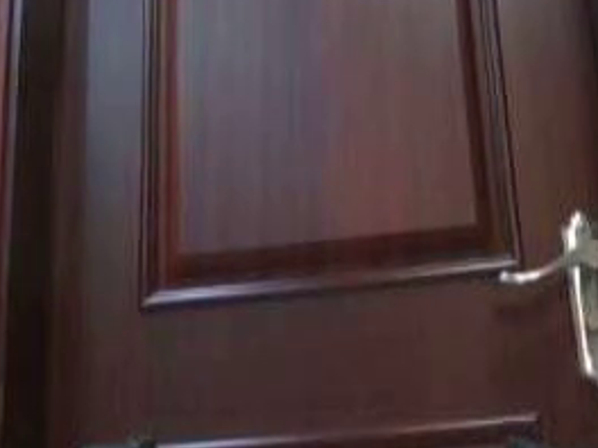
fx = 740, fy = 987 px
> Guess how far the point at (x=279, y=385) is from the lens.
34.0 in
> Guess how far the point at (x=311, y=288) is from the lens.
34.8 in
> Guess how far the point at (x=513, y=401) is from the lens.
32.4 in
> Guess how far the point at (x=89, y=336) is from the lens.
35.6 in
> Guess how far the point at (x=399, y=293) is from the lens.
34.1 in
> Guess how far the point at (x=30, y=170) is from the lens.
35.0 in
